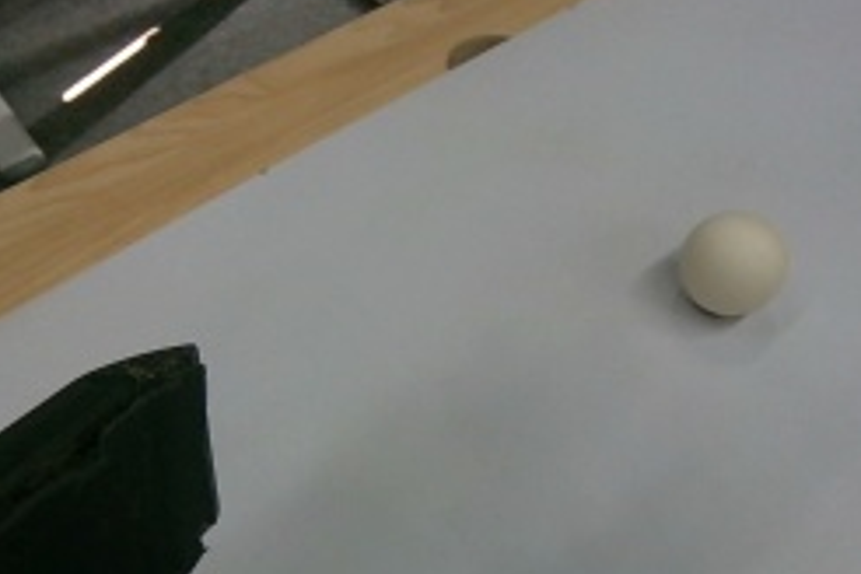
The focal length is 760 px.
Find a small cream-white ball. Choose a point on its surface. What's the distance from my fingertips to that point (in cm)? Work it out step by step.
Where the fingertips would meet: pixel (579, 401), depth ≈ 11.4 cm
Small cream-white ball: pixel (733, 253), depth ≈ 27.7 cm
Ahead = object depth − fingertip depth = 27.7 − 11.4 = 16.3 cm
Right of the fingertips ≈ 7.0 cm
Down from the fingertips ≈ -4.3 cm
Total distance = √(ahead² + right² + down²) = √(16.3² + 7.0² + (-4.3)²) = 18.3 cm
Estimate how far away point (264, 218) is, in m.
0.332
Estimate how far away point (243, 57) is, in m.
1.437
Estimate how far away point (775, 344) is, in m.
0.297
